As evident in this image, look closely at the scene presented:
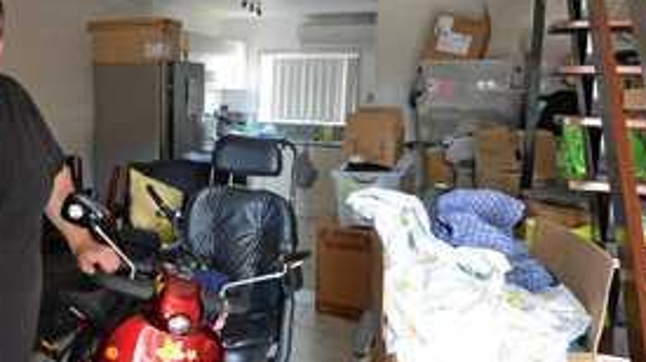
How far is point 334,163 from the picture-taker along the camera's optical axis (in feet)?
18.7

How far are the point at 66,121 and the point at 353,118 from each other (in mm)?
2176

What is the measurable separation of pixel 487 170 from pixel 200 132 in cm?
235

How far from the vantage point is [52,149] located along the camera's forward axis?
118cm

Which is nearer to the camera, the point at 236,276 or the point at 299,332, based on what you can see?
the point at 236,276

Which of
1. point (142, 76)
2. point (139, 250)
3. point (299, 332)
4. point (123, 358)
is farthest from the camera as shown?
point (142, 76)

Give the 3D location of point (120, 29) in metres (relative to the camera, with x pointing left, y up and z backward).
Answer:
(1.57, 1.18, -4.10)

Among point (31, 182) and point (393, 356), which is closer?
point (31, 182)

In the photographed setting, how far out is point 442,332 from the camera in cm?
149

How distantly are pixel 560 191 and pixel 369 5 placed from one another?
141 inches

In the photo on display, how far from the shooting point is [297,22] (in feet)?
22.8

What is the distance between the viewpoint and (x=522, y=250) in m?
1.97

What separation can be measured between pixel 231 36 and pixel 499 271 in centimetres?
587

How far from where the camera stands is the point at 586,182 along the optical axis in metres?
2.03

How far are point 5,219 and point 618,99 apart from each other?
1.54 metres

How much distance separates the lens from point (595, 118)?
6.79 feet

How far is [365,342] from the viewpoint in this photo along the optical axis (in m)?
2.65

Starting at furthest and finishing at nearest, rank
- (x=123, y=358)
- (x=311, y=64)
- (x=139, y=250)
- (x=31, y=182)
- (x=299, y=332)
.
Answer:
(x=311, y=64) → (x=299, y=332) → (x=139, y=250) → (x=123, y=358) → (x=31, y=182)

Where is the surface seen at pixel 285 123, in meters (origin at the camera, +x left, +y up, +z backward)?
(0.54, 0.73, -7.23)

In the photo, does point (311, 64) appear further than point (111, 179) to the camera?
Yes

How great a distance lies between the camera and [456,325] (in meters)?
1.50

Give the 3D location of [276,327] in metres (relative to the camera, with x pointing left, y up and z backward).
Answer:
(0.22, -0.57, -2.35)

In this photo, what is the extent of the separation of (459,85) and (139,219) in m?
2.52
